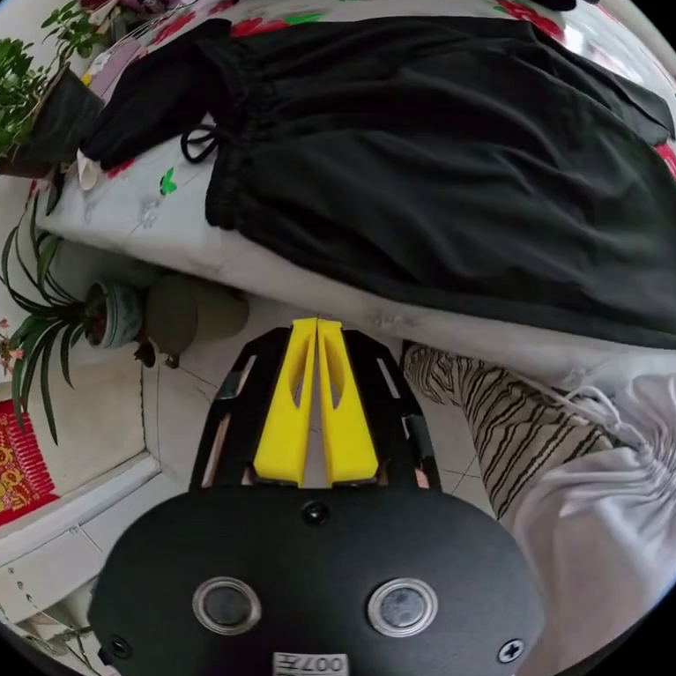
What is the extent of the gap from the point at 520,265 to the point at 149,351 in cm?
132.4

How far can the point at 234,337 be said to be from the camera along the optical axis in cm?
114.8

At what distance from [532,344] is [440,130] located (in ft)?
0.64

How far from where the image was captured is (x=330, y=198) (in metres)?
0.15

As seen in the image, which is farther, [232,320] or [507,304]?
[232,320]

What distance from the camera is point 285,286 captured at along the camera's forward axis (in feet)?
0.73

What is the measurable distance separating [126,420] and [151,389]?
0.35m

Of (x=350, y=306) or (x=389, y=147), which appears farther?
(x=350, y=306)

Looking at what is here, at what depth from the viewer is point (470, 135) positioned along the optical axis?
0.484ft

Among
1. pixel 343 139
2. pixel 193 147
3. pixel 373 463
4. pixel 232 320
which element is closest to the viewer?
pixel 373 463

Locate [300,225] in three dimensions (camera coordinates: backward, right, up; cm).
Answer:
(-16.2, -2.6, 8.0)

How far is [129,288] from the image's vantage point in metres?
0.72

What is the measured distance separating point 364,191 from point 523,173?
0.14 meters

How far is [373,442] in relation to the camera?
0.230 ft

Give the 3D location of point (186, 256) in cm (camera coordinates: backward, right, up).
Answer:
(-22.9, -16.5, 8.7)

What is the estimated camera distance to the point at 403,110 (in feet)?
0.49

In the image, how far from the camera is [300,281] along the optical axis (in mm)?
212

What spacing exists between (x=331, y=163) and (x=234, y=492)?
0.603 feet

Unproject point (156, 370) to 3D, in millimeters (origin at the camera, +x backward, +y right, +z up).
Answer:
(-1323, -1161, -229)

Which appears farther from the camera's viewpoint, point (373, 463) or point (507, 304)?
point (507, 304)

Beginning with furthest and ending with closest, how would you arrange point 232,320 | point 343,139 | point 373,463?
1. point 232,320
2. point 343,139
3. point 373,463

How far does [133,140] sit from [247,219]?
10.66 inches

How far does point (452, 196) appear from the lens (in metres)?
0.15
